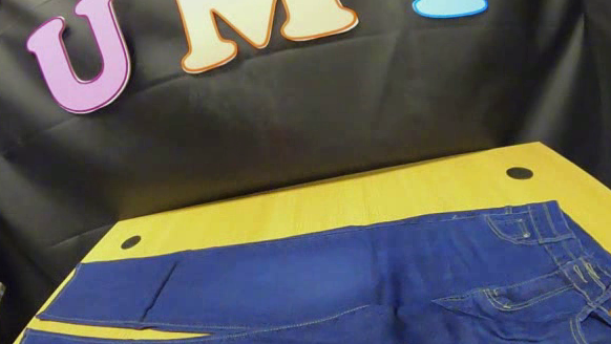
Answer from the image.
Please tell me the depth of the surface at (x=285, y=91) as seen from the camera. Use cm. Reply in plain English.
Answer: The z-distance from the camera to the surface at (x=285, y=91) is 67.5 cm.
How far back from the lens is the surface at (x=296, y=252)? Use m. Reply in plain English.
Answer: The estimated depth of the surface at (x=296, y=252) from the camera is 0.496 m.
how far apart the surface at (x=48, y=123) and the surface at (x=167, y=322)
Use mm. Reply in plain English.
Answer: Measured point to point, the surface at (x=48, y=123) and the surface at (x=167, y=322) are 696 mm apart.
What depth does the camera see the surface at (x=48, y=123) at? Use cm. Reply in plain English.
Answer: The depth of the surface at (x=48, y=123) is 69.5 cm.
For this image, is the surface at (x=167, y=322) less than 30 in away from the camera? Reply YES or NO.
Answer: YES
